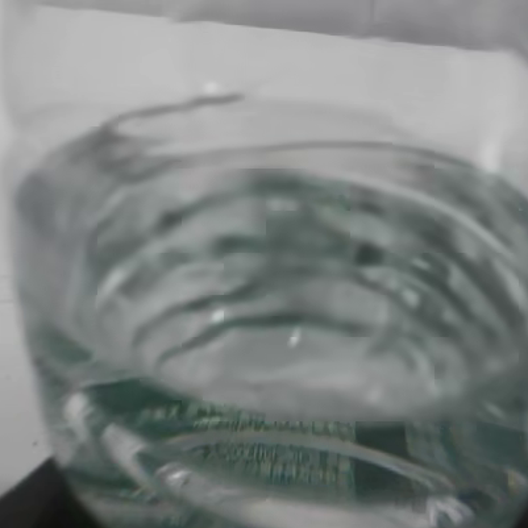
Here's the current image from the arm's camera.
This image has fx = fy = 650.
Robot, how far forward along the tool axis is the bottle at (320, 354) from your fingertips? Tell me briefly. Something like 7.4 centimeters.
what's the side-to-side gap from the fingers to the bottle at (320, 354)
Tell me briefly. Approximately 1.4 centimeters to the right.
